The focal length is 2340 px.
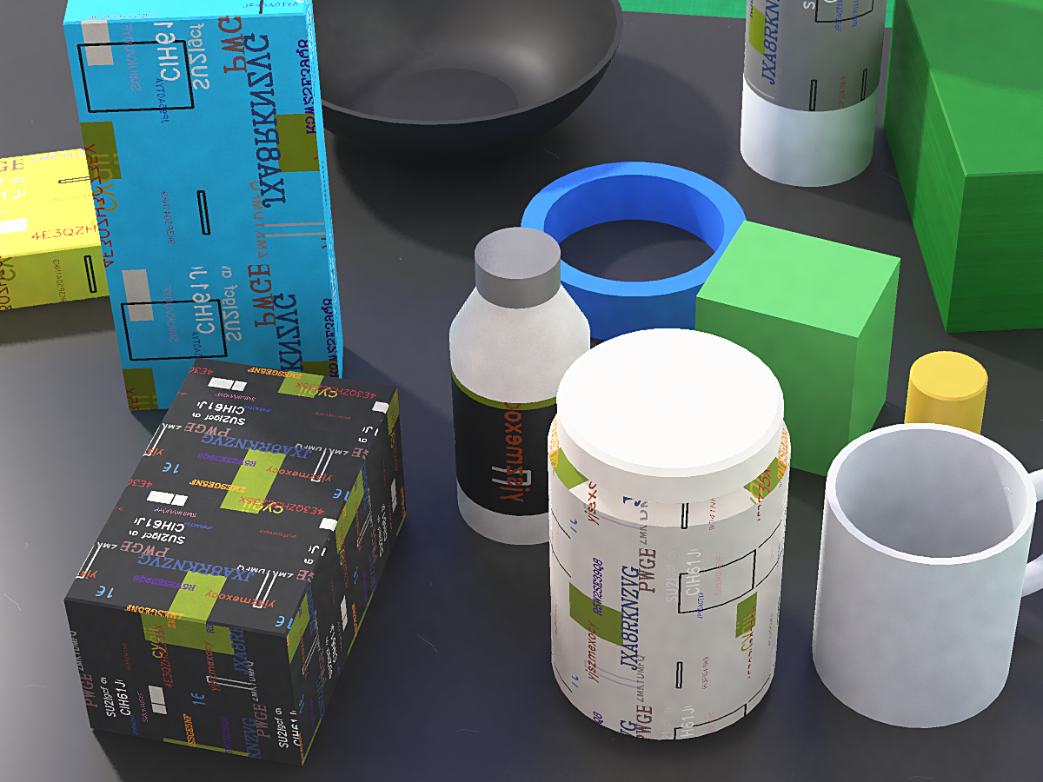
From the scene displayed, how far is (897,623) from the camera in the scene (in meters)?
0.769

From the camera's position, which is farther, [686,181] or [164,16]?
[686,181]

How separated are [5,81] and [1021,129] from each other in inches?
19.19

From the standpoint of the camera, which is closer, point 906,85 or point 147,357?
point 147,357

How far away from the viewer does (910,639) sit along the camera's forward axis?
2.531 ft

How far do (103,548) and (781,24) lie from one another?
0.389 m

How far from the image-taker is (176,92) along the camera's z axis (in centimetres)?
83.7

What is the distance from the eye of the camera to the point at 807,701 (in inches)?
31.84

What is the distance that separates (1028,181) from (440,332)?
245mm

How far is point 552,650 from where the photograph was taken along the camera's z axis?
810 millimetres

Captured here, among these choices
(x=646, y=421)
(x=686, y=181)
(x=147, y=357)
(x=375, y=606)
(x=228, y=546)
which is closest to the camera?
(x=646, y=421)

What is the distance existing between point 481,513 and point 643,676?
0.122m

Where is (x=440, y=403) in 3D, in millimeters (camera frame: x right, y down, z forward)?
(-32, 5, 933)

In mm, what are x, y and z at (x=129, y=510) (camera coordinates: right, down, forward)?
(-134, 41, 795)

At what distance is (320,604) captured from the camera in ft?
2.570

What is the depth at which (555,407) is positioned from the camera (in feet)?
2.727

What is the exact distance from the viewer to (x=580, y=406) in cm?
73.8

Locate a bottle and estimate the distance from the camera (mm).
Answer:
(511, 382), 820 mm
